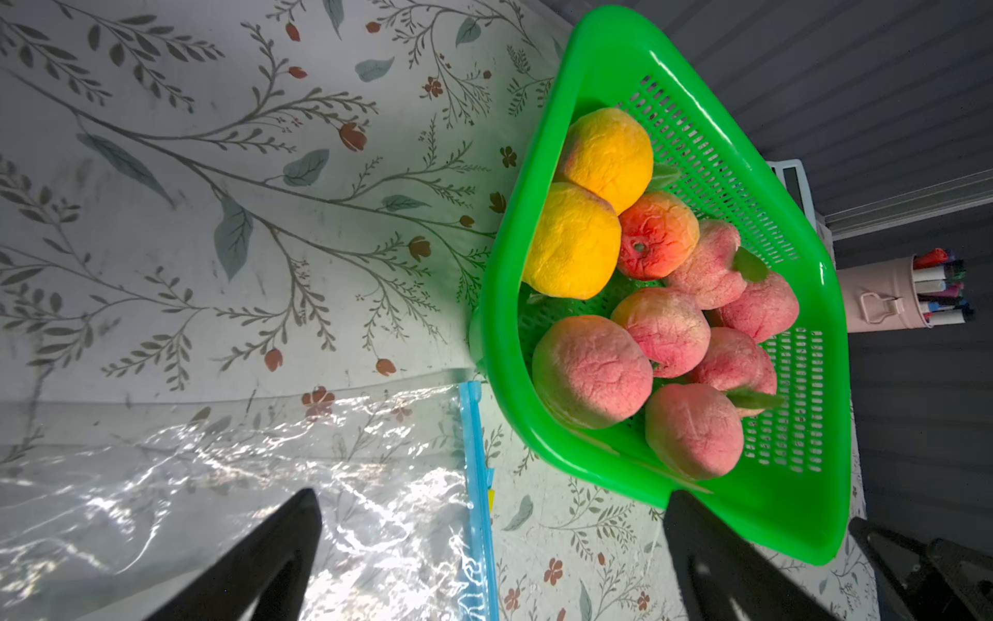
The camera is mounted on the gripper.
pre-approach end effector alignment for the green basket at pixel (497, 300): 0 cm to the right and 3 cm up
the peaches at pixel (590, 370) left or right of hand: right
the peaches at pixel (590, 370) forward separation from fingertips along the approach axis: 10 cm
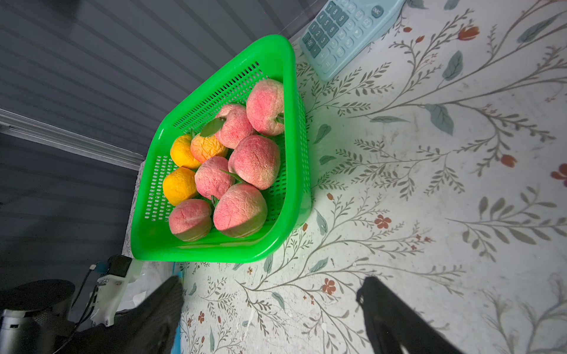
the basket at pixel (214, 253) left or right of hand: left
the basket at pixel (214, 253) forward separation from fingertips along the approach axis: 9 cm
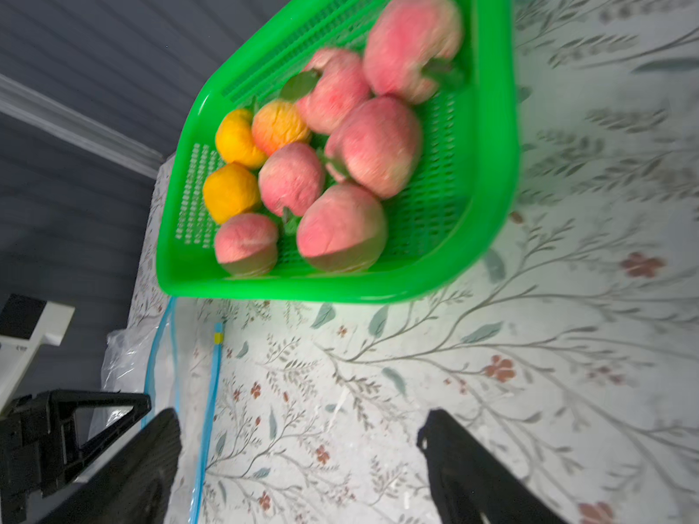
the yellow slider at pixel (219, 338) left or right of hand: left
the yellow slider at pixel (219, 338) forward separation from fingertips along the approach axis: 25 cm
